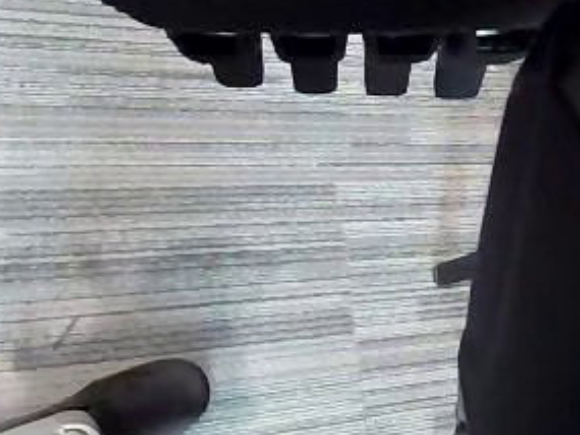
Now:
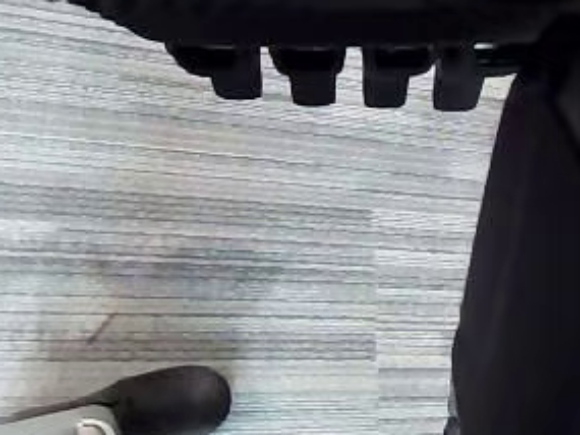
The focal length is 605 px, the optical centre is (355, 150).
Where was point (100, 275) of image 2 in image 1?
[59, 277]
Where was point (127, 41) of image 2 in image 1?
[63, 32]
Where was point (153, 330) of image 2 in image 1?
[121, 328]
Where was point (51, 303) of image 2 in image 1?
[10, 312]
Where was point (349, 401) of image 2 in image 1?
[331, 377]
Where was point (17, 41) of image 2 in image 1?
out of view
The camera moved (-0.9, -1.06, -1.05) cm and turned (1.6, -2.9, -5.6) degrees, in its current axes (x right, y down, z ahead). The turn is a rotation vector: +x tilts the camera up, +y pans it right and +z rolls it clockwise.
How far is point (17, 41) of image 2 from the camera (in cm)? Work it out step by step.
Match in image 1: out of view, so can't triangulate
Estimated depth ≈ 54.2 cm
